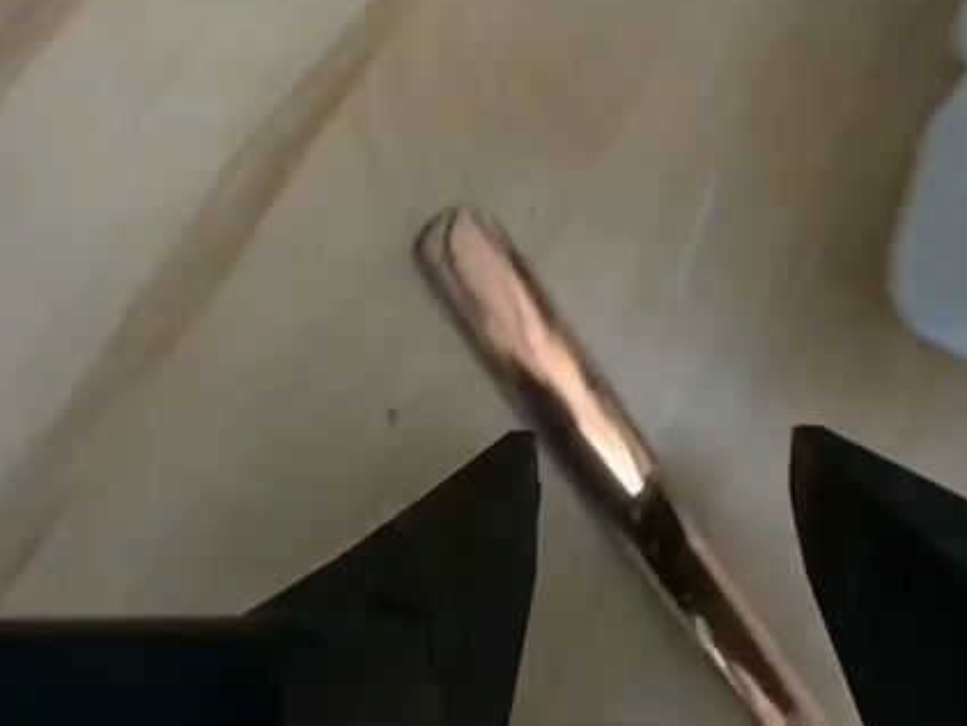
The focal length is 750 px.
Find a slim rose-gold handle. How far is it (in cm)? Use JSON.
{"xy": [538, 382], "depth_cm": 13.1}
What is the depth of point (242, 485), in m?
0.12
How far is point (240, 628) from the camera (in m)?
0.04
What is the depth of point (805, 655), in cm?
13.1
